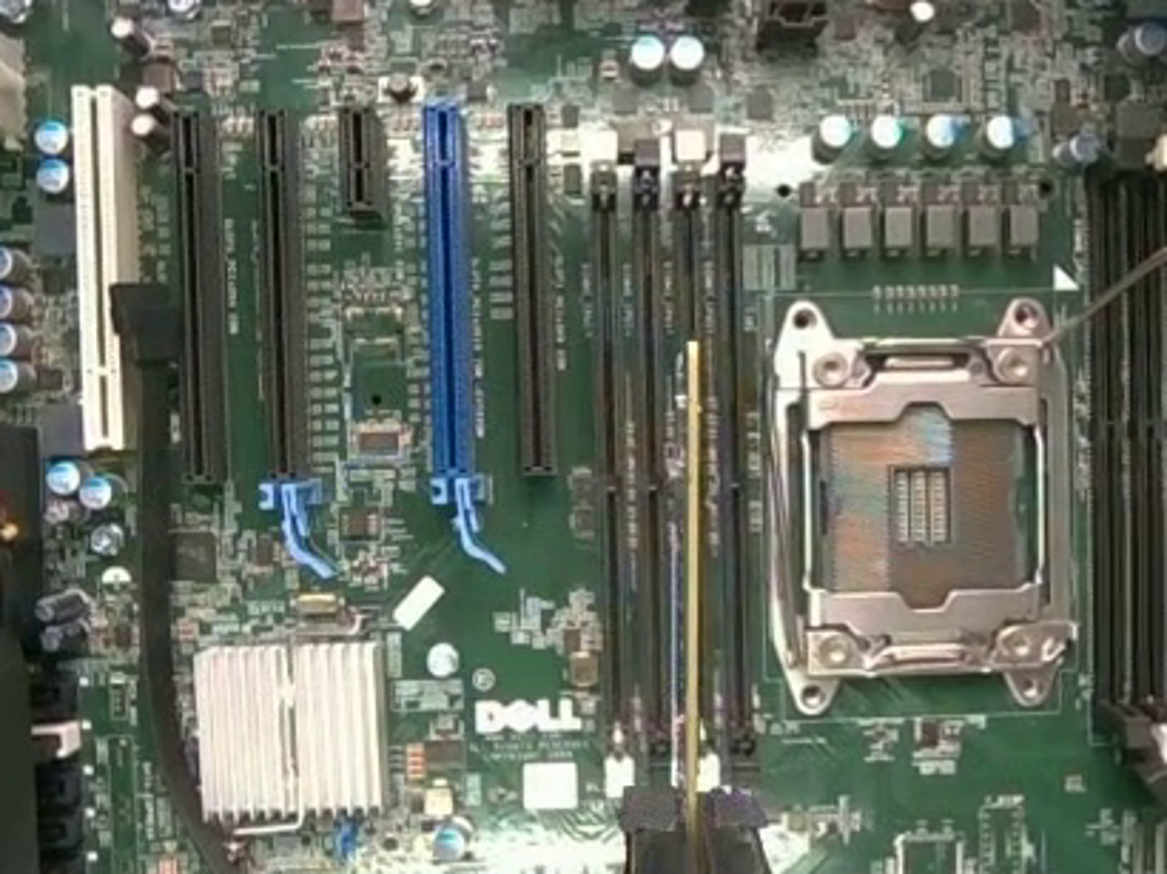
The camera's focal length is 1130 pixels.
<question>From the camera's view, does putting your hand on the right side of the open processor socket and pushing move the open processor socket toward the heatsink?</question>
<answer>Yes.</answer>
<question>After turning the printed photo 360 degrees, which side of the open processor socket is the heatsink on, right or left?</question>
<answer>Left.</answer>
